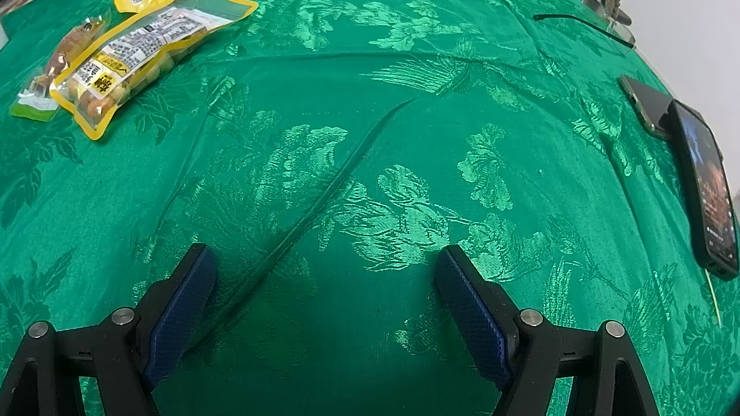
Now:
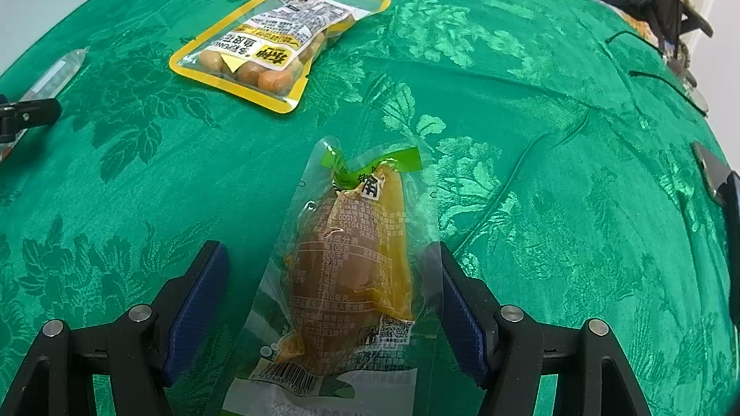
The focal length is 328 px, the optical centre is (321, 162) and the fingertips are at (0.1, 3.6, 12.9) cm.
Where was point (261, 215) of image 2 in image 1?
[107, 238]
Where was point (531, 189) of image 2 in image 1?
[380, 167]
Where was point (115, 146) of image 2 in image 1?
[10, 195]
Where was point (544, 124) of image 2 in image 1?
[408, 90]
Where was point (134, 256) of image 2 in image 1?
[25, 290]
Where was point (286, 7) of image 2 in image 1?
[144, 28]
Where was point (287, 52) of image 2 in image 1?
[113, 80]
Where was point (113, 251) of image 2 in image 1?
[12, 288]
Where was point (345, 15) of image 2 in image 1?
[196, 28]
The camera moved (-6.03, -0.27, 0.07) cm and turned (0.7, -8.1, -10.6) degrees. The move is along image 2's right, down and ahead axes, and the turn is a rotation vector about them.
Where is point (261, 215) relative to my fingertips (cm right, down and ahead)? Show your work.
Same point in image 1: (107, 238)
Lens distortion: too large to triangulate
Depth by eye ≈ 13.8 cm
Right of the camera = (x - centre x) · depth / focal length = (261 - 321) · 13.8 / 328 = -2.5 cm
Down from the camera = (y - centre y) · depth / focal length = (215 - 162) · 13.8 / 328 = 2.2 cm
From the fingertips = (right, down, depth) - fingertips = (-2.5, 2.2, 13.8) - (0.1, 3.6, 12.9) = (-2.6, -1.4, 0.9) cm
Is that point where the fingertips would close? maybe
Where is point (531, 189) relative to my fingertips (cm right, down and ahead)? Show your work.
Same point in image 1: (380, 167)
Lens distortion: too large to triangulate
Depth by eye ≈ 14.2 cm
Right of the camera ≈ 10.7 cm
Down from the camera ≈ 1.4 cm
From the fingertips = (right, down, depth) - fingertips = (10.7, 1.4, 14.2) - (0.1, 3.6, 12.9) = (10.6, -2.2, 1.3) cm
Is that point where the fingertips would close? no
